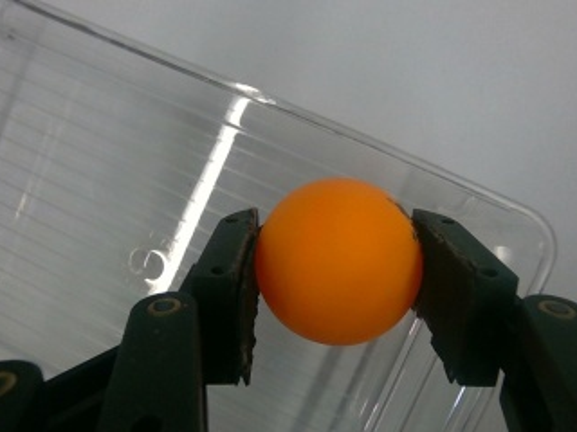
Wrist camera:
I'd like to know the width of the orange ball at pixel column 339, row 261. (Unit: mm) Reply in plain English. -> Somewhere near 35 mm.
